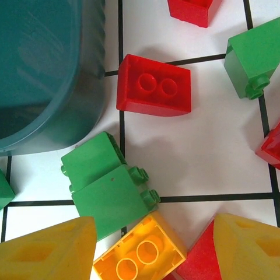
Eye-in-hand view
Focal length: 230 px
Range to the small orange-yellow plastic brick near (138,254) (mm)?
=> 124 millimetres
Range to the point at (124,268) (mm)?
=> 130 millimetres
Range to the point at (178,227) (mm)?
=> 150 millimetres
Range to the point at (191,87) (mm)?
=> 167 millimetres
Range to the point at (25,48) (mm)?
=> 211 millimetres
Range to the point at (76,33) (mm)?
=> 119 millimetres
quick q: the point at (77,202) farther from cam than the point at (55,74)? (Y/N)
=> N
How far is the small orange-yellow plastic brick near (138,254) from the point at (25,48) (mm)?
=> 198 millimetres
